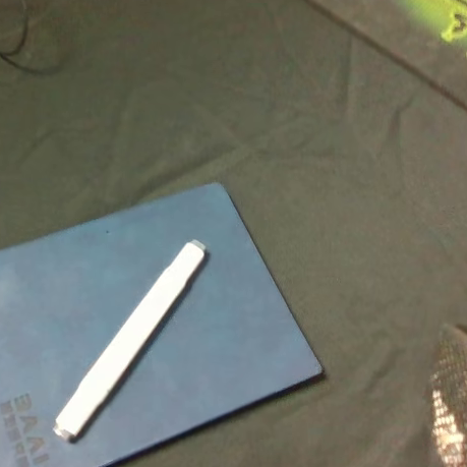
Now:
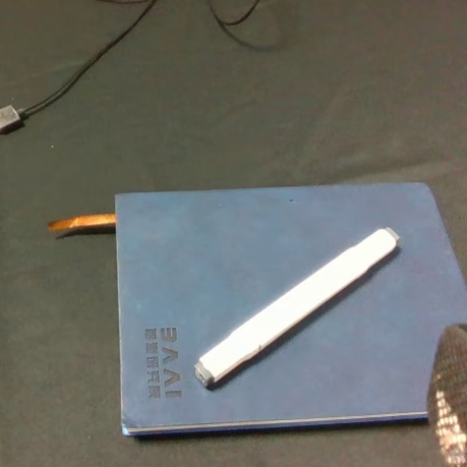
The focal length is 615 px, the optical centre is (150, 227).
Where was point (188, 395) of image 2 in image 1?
[55, 455]
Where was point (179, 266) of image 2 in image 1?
[17, 329]
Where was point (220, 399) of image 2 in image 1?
[84, 448]
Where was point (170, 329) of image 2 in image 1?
[23, 396]
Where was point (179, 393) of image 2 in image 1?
[46, 456]
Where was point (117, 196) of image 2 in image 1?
out of view
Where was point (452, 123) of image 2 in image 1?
[232, 111]
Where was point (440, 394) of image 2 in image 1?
on the gripper
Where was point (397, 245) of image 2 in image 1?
[205, 252]
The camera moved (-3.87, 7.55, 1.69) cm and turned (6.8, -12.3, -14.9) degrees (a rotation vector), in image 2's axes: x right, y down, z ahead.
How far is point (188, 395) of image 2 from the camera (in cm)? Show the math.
Match in image 1: (55, 455)
Lens distortion: small
With the camera's turn undone = (55, 455) rotated by (-6.8, 12.3, 14.9) degrees = (118, 519)
Disparity in y = 519 − 395 = 124 px
Pixels from centre = 519 − 227 = 292 px
Depth = (focal length × move down − pixels from centre × move ahead) ÷ disparity = (615 × 7.55 − 292 × 1.69) ÷ 124 = (4643.25 − 493.48) ÷ 124 = 4149.77 ÷ 124 = 33.5 cm
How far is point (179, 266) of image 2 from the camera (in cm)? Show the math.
Match in image 1: (17, 329)
Lens distortion: small
With the camera's turn undone = (17, 329) rotated by (-6.8, 12.3, 14.9) degrees = (117, 380)
Disparity in y = 380 − 266 = 114 px
Pixels from centre = 380 − 227 = 153 px
Depth = (focal length × move down − pixels from centre × move ahead) ÷ disparity = (615 × 7.55 − 153 × 1.69) ÷ 114 = (4643.25 − 258.57) ÷ 114 = 4384.68 ÷ 114 = 38.5 cm
